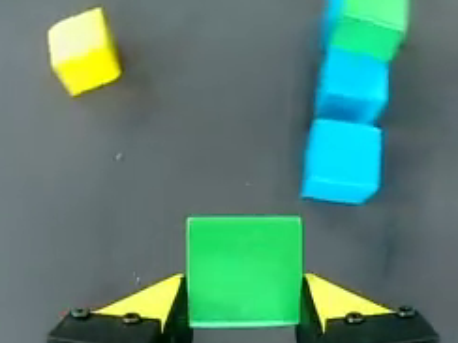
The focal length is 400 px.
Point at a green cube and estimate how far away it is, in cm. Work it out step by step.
Position in the image: (243, 268)
Endpoints: (186, 272), (303, 272)
Apparent size = 303 − 186 = 117 px
Actual size ≈ 3.0 cm
Depth = focal length × actual size / apparent size = 400 × 3.0 / 117 = 10.3 cm
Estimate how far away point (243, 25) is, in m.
0.236
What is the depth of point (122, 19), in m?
0.237
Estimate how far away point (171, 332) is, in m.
0.080
